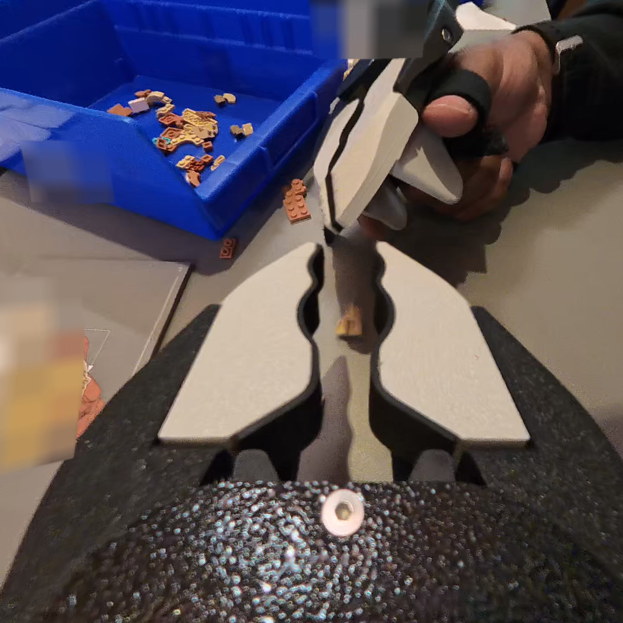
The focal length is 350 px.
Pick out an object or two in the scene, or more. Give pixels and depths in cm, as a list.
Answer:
- blue bin (135, 175): 21.9 cm
- grey table (562, 309): 19.1 cm

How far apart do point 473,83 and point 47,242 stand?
12.37 inches

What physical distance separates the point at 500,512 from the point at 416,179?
126 millimetres

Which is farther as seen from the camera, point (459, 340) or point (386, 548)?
point (459, 340)

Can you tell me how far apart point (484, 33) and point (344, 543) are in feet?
2.142

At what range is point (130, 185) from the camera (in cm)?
23.8

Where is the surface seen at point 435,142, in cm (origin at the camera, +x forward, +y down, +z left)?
(14.9, -8.0, -5.9)

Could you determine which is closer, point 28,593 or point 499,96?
point 28,593

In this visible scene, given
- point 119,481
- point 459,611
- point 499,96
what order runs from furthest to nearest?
point 499,96 → point 119,481 → point 459,611

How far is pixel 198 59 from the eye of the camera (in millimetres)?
358

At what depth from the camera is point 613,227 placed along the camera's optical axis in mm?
212

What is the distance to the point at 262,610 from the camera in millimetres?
45

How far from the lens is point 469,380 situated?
0.072 metres

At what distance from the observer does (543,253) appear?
8.33 inches

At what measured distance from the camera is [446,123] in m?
0.132

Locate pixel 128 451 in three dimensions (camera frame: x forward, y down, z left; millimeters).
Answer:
(67, 23, 31)

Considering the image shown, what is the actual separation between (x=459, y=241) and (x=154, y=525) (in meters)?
0.228

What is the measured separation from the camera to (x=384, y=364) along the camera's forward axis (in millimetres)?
77
